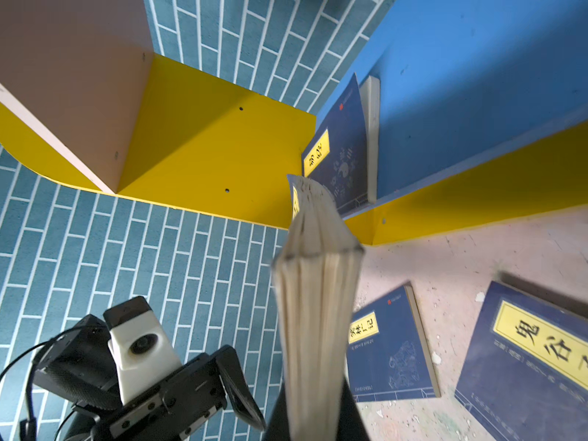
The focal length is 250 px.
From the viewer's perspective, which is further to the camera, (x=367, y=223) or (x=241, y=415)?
(x=367, y=223)

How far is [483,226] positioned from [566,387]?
5.91 inches

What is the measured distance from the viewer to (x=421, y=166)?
184 mm

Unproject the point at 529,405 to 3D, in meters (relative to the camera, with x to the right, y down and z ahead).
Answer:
(0.201, 0.148, 0.191)

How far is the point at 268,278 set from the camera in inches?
31.83

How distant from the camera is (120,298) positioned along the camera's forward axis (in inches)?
26.81

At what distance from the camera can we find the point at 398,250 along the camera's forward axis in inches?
15.46

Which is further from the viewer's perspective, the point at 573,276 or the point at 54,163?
the point at 54,163

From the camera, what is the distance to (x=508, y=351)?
0.21m

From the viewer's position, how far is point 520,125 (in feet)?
0.41

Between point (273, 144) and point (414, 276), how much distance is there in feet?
0.95

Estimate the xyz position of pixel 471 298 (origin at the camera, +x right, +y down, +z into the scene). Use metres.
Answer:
(0.202, 0.083, 0.266)

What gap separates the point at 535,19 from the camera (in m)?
0.13

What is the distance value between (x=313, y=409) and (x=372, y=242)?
1.353 ft

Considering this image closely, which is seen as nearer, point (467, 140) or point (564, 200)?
point (467, 140)

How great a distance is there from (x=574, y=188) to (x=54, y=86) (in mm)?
408

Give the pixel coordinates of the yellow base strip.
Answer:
[488,171]

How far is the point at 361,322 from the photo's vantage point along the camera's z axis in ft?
1.40
